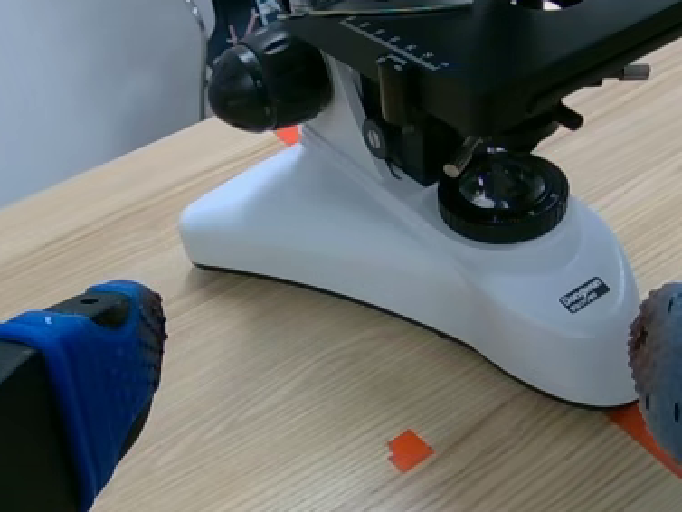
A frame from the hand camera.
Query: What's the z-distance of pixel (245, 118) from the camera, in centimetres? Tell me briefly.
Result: The distance from the camera to pixel (245, 118) is 38.4 centimetres.
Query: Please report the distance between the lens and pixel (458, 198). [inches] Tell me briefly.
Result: Pixel (458, 198) is at a depth of 14.0 inches.
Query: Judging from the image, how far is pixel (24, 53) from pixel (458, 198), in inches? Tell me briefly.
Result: The distance of pixel (24, 53) from pixel (458, 198) is about 50.8 inches.
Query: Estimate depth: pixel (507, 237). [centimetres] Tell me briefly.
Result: Relative to the camera, pixel (507, 237) sits at a depth of 34.3 centimetres.
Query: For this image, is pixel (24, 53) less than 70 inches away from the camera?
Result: Yes.
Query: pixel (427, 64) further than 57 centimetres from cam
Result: No.
